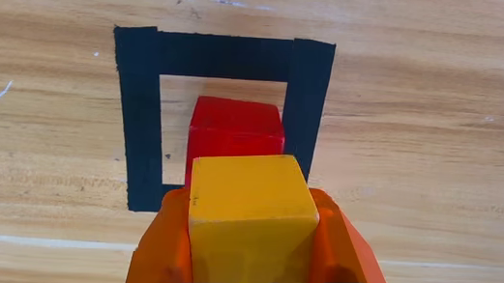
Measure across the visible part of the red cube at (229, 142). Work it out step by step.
True span ≈ 3.8 cm
Opposite edges: (188, 140), (284, 146)
Span in pixels = sqrt((284 - 188)^2 + (146 - 140)^2) = 96 px
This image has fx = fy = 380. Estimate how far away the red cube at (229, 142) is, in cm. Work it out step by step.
Depth = focal length * true span / span in pixels = 380 * 3.8 / 96 = 15.0 cm
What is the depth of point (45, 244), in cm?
24.1
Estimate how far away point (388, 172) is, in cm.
21.0
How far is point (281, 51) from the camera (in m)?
0.178
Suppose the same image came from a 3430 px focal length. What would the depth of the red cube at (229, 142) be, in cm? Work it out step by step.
Depth = focal length * true span / span in pixels = 3430 * 3.8 / 96 = 135.8 cm
